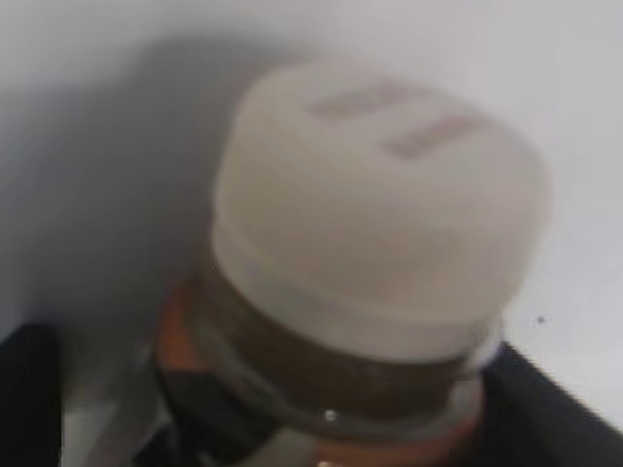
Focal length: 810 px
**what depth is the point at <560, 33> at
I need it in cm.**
Around 10.5cm.

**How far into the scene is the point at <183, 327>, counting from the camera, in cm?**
I'd say 8.7cm.

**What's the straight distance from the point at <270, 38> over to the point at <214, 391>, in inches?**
approx 1.7in

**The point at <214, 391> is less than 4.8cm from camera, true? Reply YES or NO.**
NO.

